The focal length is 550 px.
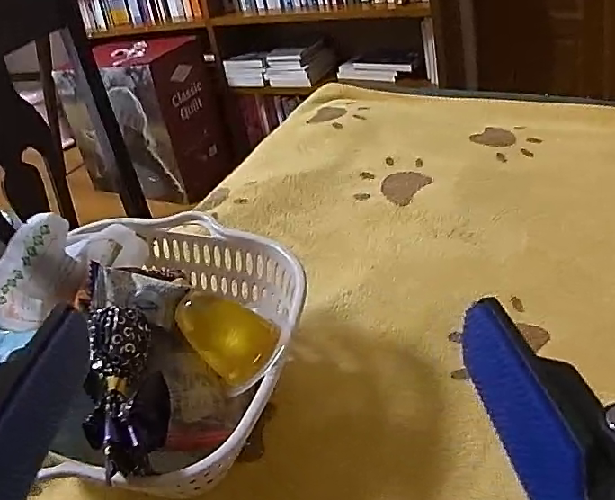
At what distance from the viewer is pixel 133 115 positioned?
1806mm

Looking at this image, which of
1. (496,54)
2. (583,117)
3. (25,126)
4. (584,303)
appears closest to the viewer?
(584,303)

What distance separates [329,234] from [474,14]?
1.49 m

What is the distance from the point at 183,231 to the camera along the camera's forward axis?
333 mm

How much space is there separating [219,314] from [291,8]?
1.66 m

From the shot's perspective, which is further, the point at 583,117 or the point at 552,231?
the point at 583,117

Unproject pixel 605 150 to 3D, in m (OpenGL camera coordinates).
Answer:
(0.264, 0.077, -0.432)

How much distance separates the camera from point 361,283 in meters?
0.37

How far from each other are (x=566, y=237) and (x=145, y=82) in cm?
160.2

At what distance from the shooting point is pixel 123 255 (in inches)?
12.83

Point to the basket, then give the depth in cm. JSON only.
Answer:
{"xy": [227, 258], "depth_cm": 32.4}

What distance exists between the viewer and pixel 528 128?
48.3 cm

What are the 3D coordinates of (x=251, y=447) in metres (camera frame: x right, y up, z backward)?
(-0.028, -0.105, -0.279)

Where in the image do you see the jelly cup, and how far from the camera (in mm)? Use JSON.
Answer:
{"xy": [227, 330], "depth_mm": 249}

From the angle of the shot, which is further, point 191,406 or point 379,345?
point 379,345

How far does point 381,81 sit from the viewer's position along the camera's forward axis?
5.538ft

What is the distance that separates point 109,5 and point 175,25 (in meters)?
0.40

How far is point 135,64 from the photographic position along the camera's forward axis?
5.490 feet

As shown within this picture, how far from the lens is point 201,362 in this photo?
0.25 meters
